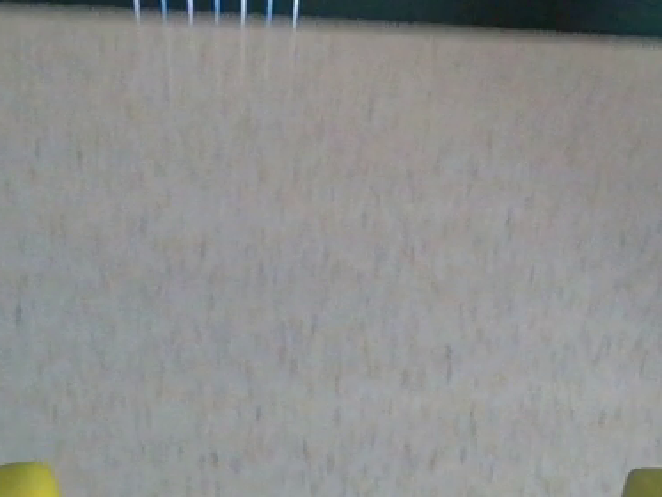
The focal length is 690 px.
[request] What depth would a depth sensor at the camera report for the spot at pixel (36, 329)?
A. 202 millimetres
B. 123 millimetres
C. 330 millimetres
[reply] C
[request] Which is closer to where the photo was taken from, the spot at pixel (238, 245) or the spot at pixel (517, 169)?
A. the spot at pixel (238, 245)
B. the spot at pixel (517, 169)
[reply] A
[request] Need to know the nearer one: the spot at pixel (629, 141) or the spot at pixel (378, 487).
A. the spot at pixel (629, 141)
B. the spot at pixel (378, 487)
[reply] B
[request] Depth of the spot at pixel (458, 423) from the viewer?
A. 180 millimetres
B. 325 millimetres
C. 587 millimetres
[reply] B
